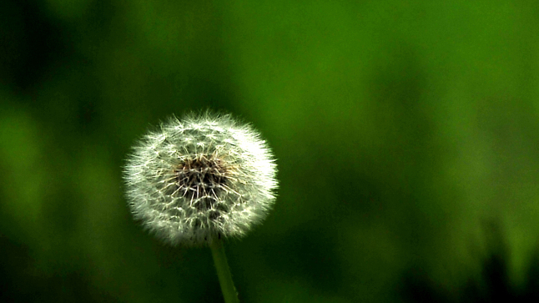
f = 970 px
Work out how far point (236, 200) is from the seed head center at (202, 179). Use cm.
1.2cm.

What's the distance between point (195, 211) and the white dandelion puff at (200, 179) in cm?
1.5cm.

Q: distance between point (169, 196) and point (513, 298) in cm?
12.8cm.

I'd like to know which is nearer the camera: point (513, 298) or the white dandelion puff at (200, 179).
The white dandelion puff at (200, 179).

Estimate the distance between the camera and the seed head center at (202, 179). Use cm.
28.5cm.

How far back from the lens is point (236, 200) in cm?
28.4cm.

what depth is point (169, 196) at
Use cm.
28.6cm.

